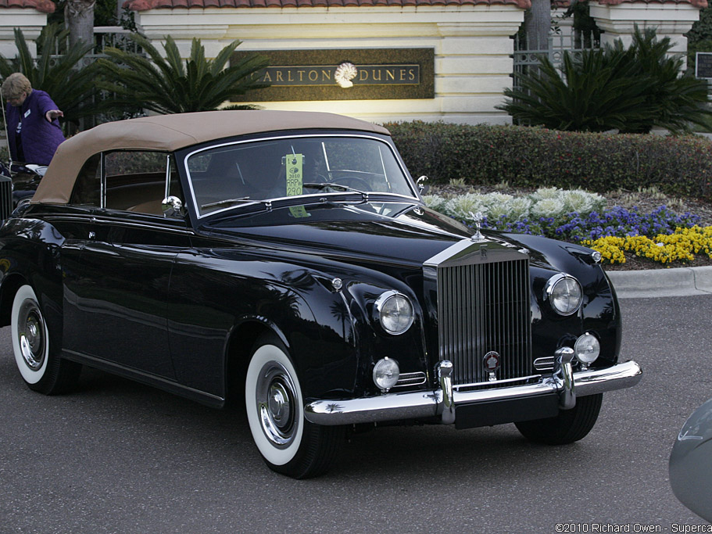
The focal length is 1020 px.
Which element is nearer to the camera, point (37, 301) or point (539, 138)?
point (37, 301)

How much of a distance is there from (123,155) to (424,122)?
1121 cm

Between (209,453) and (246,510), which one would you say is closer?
(246,510)

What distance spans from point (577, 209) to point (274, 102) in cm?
784

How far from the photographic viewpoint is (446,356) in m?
4.68

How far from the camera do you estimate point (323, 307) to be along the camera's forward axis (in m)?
4.56

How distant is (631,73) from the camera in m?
15.2

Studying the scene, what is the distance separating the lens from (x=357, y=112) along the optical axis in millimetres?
17439

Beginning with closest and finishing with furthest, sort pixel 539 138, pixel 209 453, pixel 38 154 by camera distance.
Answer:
pixel 209 453 < pixel 38 154 < pixel 539 138

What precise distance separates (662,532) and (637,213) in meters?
7.17

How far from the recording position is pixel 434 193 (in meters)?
13.1

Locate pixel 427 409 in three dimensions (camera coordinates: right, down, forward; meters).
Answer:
(0.31, 0.63, 4.49)

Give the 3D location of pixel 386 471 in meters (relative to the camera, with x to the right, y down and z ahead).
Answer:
(0.15, 1.01, 5.01)

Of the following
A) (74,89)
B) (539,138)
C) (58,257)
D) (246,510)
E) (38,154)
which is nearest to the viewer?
(246,510)

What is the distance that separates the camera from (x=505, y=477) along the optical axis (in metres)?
4.89

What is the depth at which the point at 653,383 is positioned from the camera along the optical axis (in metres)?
6.52

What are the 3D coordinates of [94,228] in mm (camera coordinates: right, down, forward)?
(-1607, -235, 6214)

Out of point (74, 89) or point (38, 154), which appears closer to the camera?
point (38, 154)

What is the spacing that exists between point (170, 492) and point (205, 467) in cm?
38

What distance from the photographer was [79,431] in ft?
19.1

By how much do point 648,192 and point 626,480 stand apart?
8.45 metres

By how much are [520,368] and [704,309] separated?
14.8 feet

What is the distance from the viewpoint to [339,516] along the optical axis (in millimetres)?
4425
